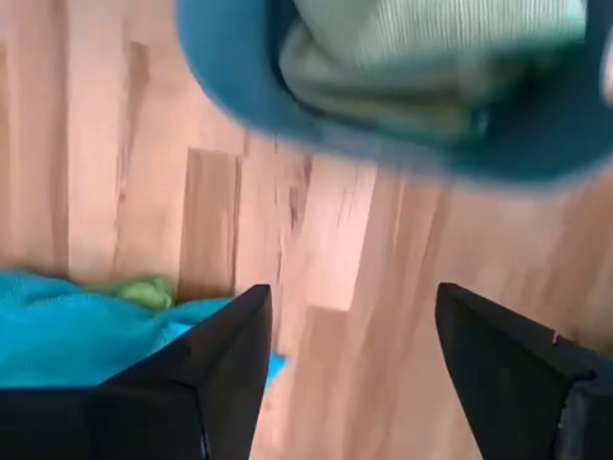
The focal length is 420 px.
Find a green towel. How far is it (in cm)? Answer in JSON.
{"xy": [396, 64], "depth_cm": 21.9}
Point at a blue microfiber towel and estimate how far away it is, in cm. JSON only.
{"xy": [55, 334], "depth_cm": 29.0}
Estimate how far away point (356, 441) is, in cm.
34.0
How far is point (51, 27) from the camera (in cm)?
28.0
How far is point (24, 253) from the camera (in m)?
0.322
